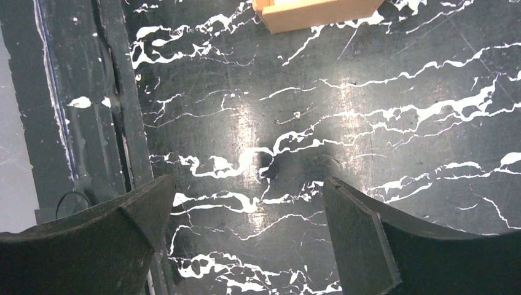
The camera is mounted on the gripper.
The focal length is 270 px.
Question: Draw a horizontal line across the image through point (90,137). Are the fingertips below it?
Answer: Yep.

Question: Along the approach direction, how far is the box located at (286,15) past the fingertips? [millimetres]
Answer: 135 mm more.

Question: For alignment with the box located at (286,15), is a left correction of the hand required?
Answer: Nope

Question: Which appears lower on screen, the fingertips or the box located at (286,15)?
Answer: In the picture, the fingertips appear lower than the box located at (286,15).

